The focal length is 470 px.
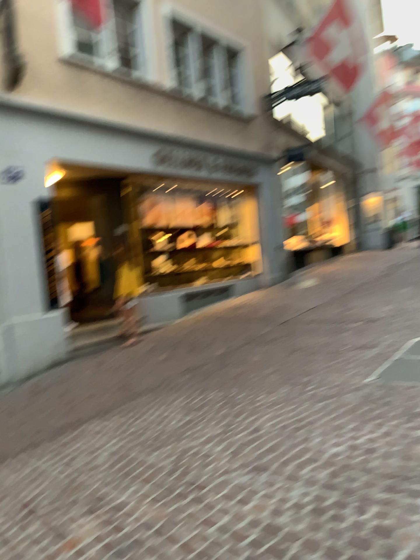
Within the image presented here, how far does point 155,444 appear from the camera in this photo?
357 cm

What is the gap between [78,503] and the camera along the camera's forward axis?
2889 millimetres

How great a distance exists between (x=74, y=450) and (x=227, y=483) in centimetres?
162

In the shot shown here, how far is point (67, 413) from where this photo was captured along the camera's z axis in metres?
4.82

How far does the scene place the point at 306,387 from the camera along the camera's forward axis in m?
4.05

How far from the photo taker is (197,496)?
8.71 ft

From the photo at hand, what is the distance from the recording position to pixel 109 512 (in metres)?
2.70

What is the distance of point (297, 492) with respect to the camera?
247cm

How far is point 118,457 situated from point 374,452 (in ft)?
6.01

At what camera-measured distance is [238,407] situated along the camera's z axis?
3959mm

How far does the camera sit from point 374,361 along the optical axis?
4.39 m

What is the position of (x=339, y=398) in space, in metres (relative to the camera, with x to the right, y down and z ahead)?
(1.02, 0.97, 3.64)

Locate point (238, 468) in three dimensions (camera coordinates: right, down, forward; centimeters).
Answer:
(18, 120, 288)

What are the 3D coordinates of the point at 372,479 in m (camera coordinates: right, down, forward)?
(0.86, 1.08, 2.45)
